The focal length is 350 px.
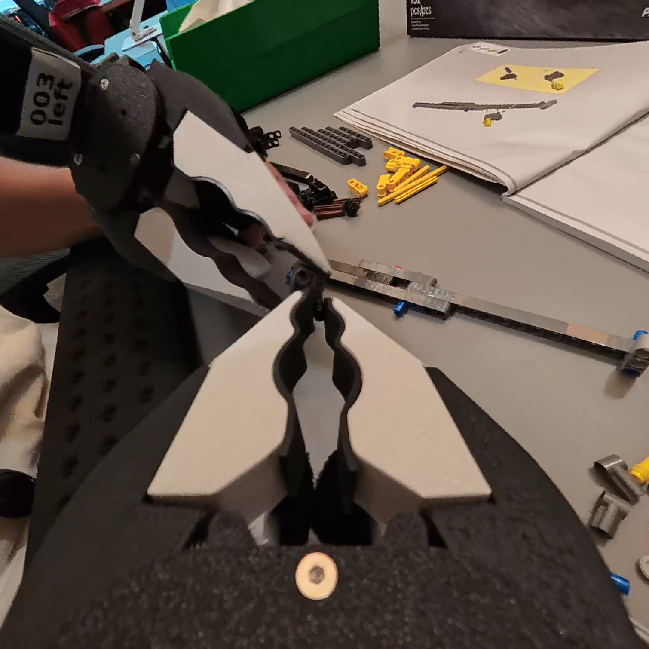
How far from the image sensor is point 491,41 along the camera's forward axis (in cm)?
43.1

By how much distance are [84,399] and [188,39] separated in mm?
437

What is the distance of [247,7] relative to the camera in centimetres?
42.0

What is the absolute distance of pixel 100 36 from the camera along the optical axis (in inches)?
91.09

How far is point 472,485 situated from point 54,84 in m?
0.235

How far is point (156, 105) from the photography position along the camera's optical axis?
0.557 feet

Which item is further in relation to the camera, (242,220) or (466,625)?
(242,220)

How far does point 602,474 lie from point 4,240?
44.5 centimetres

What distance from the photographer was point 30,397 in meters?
0.233

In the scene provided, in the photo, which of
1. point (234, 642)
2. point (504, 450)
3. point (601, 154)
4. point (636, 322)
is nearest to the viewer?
point (234, 642)

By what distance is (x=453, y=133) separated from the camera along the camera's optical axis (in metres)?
0.315

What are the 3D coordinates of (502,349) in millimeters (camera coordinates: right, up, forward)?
(94, -14, 183)

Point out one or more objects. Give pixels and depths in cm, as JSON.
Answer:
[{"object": "green bin", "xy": [277, 27], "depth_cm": 44.6}, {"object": "grey table", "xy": [543, 393], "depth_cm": 16.4}, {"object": "long grey beam assembly", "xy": [513, 320], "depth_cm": 18.4}, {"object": "small black pin", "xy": [318, 312], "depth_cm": 14.4}, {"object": "open instruction booklet", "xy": [536, 117], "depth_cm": 29.3}]

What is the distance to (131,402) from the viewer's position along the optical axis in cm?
20.0

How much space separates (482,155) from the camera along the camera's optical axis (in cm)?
27.3

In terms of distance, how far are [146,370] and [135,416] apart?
0.103 ft

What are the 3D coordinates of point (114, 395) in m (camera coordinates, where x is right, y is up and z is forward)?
(-0.127, -0.044, 0.207)

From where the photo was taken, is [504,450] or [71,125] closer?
[504,450]
